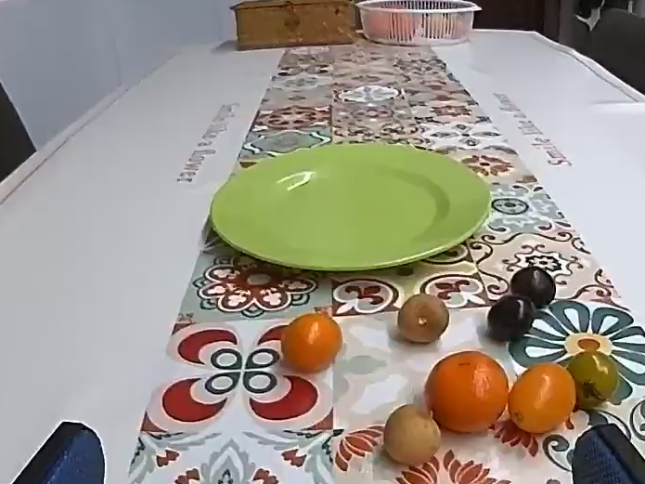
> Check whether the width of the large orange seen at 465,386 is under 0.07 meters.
yes
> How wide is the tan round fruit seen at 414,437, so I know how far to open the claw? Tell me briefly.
Close to 0.026 meters.
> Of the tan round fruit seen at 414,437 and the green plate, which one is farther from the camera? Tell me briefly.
The green plate, by depth.
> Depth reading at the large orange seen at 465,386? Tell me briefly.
Estimated at 0.252 meters.
